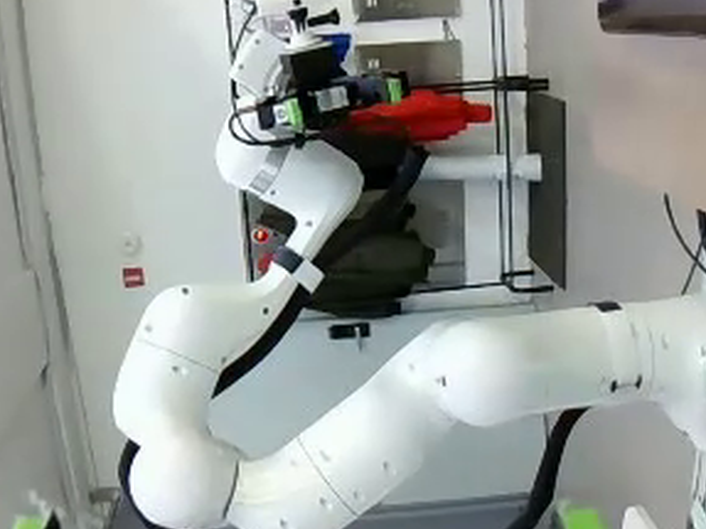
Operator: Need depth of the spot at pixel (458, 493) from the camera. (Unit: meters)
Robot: 4.659
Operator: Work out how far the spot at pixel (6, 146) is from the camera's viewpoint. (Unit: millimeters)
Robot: 3912
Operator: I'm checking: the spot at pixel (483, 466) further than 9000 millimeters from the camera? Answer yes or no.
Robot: no
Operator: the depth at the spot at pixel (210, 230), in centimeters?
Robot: 445.2
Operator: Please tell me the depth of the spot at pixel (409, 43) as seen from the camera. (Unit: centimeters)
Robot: 428.2
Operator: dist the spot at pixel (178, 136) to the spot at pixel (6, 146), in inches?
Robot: 33.9
